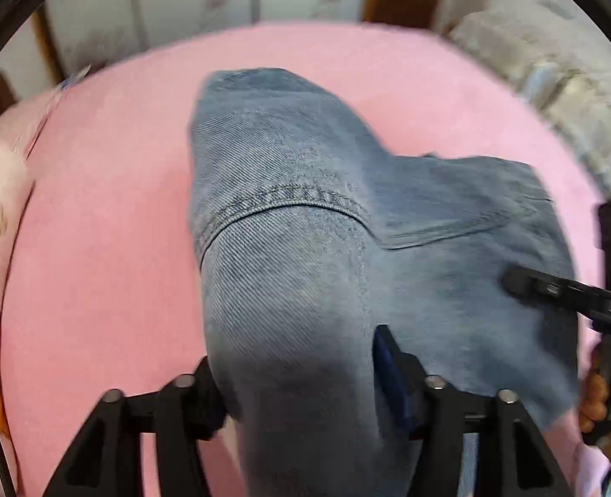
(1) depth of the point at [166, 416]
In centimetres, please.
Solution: 5.3
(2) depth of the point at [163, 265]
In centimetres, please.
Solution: 28.0
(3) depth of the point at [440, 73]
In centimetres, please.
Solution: 61.8
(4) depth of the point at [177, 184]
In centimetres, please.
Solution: 34.4
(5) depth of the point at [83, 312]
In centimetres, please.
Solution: 23.9
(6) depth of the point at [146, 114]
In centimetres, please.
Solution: 45.3
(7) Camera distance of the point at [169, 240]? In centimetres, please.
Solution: 29.7
